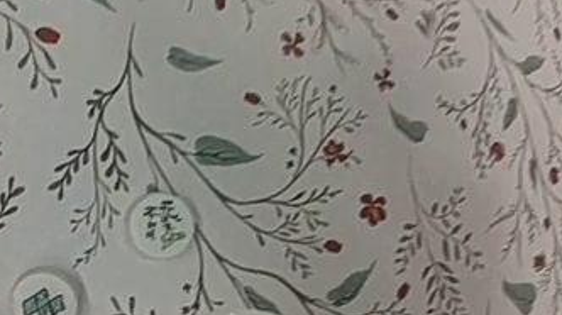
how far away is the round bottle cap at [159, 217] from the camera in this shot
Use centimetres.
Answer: The round bottle cap at [159, 217] sits about 23.7 cm away.
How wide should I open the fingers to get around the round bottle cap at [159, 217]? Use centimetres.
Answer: 2.8 cm
